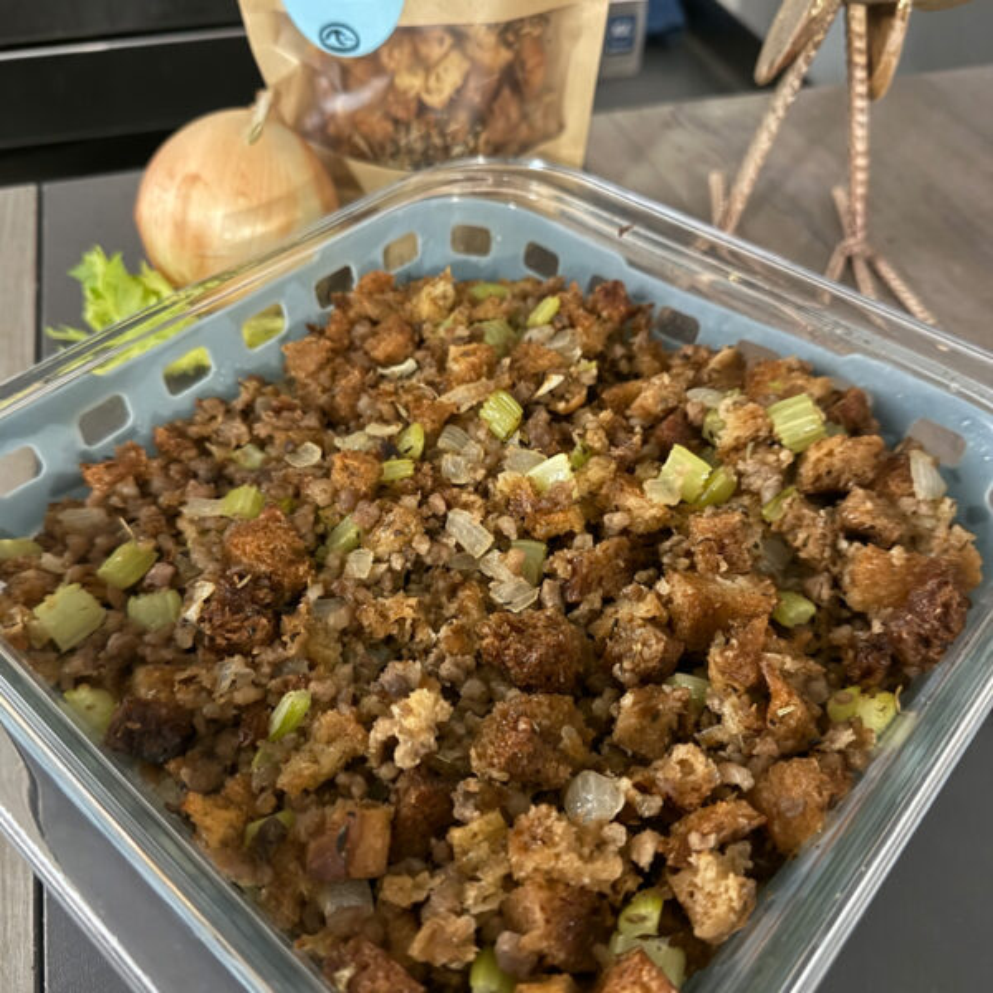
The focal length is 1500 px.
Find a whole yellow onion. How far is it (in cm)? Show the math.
Pixel: (227, 192)
Opposite edges: (141, 239), (308, 148)
Size in the image = √((308 - 141)² + (239 - 148)²) = 190 px
Physical size ≈ 7.2 cm
Distance = focal length · physical size / size in the image = 1500 · 7.2 / 190 = 56.8 cm
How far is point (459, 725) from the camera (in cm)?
42.1
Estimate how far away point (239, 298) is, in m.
0.522
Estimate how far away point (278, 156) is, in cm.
57.6
